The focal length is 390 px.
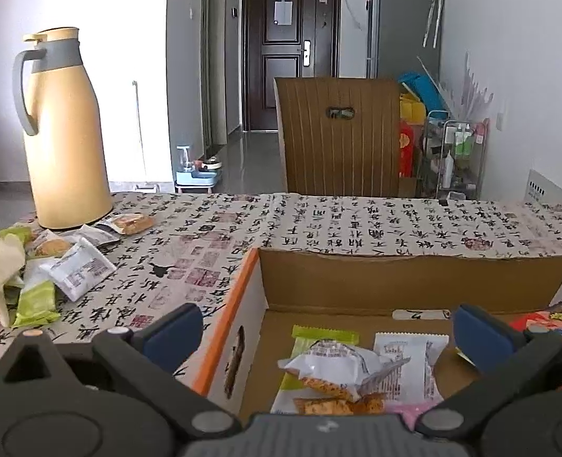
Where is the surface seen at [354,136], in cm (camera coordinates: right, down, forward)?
(21.6, -27.4, 114.1)

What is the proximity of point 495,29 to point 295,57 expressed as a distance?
9.958 feet

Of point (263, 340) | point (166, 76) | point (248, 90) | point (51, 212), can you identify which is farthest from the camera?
point (248, 90)

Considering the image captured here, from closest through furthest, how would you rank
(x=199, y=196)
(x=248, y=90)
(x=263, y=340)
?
1. (x=263, y=340)
2. (x=199, y=196)
3. (x=248, y=90)

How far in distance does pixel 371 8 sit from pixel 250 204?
8.657 ft

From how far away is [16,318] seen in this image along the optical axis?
13.78 inches

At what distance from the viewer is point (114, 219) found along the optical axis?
55.8 centimetres

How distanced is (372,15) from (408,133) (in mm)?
1343

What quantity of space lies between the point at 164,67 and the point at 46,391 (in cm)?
274.4

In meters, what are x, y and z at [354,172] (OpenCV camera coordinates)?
(0.221, -0.170, 1.174)

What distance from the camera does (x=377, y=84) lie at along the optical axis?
113.0 centimetres

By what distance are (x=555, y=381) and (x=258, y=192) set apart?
2.715 meters

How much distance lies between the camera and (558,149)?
1.151 meters

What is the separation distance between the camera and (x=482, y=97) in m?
1.876

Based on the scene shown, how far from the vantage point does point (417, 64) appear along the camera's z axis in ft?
8.769

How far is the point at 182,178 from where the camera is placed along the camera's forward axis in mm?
2794

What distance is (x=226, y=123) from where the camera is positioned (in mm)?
3932

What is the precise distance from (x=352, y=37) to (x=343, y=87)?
11.677 ft

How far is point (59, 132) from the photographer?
50.4 centimetres

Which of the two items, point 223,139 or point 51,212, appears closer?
point 51,212

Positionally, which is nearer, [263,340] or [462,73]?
[263,340]

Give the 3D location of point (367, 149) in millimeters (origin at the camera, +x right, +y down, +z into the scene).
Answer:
(260, -238, 1157)

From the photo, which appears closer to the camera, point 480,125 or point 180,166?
point 480,125
